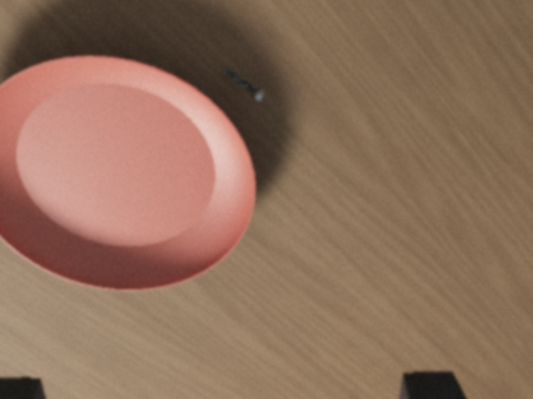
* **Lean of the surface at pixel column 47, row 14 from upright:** 90°
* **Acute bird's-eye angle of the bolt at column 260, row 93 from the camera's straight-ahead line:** 50°
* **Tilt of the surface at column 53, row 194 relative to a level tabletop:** 0°
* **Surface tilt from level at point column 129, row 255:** 25°
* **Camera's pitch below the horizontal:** 53°
